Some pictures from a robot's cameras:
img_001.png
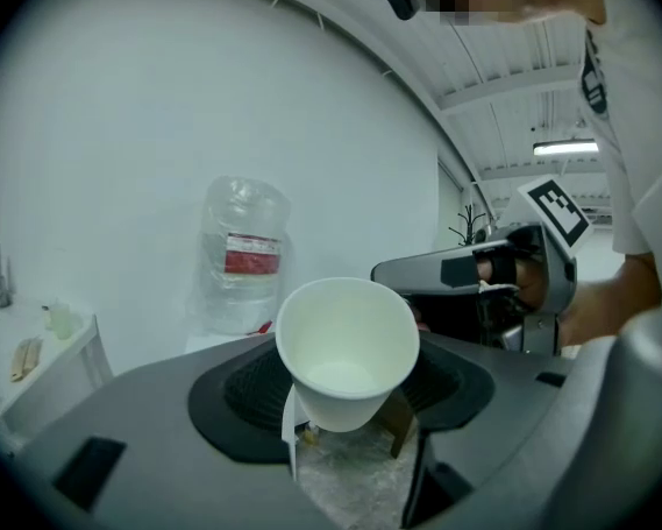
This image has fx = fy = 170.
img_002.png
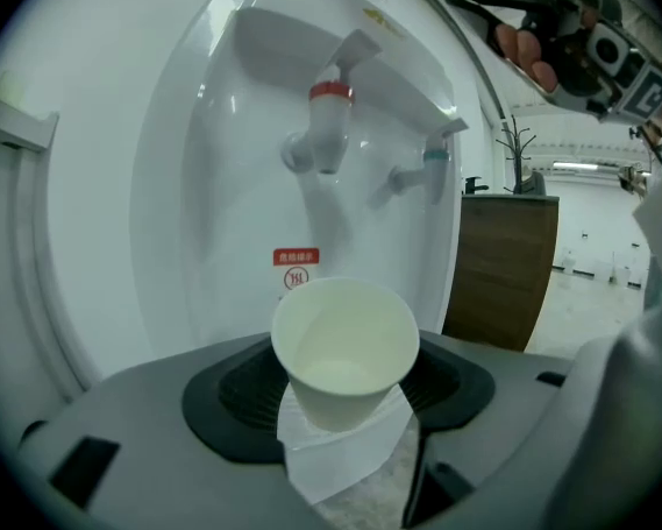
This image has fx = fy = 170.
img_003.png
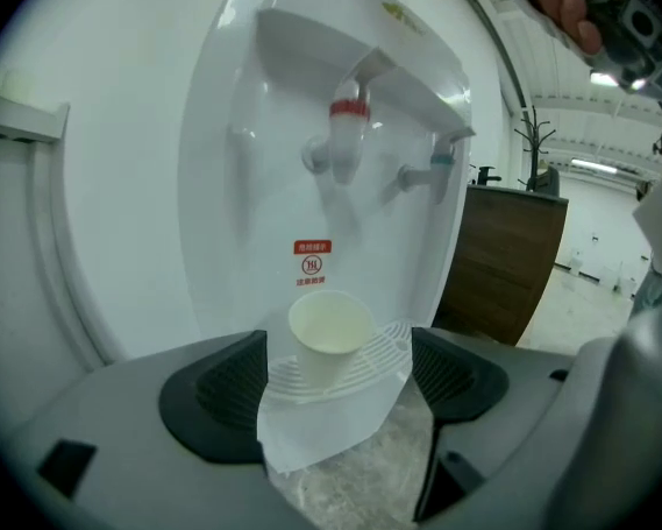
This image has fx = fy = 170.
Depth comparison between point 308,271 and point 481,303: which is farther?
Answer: Point 481,303.
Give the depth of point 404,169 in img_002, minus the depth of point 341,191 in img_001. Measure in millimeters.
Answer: -707 millimetres.
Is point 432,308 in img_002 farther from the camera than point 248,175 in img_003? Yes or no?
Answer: Yes.
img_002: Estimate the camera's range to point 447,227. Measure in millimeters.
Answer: 181 millimetres.
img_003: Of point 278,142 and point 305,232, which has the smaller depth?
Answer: Point 278,142.
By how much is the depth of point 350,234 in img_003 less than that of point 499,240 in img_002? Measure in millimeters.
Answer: 285 millimetres.
